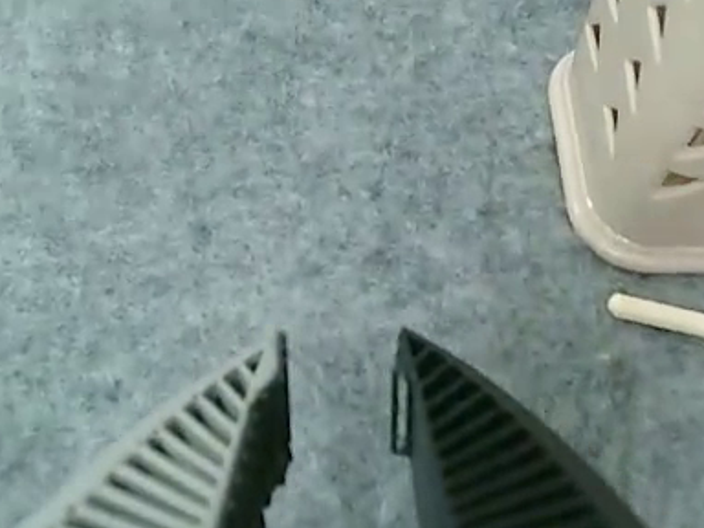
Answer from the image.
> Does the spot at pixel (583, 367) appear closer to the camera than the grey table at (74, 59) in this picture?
yes
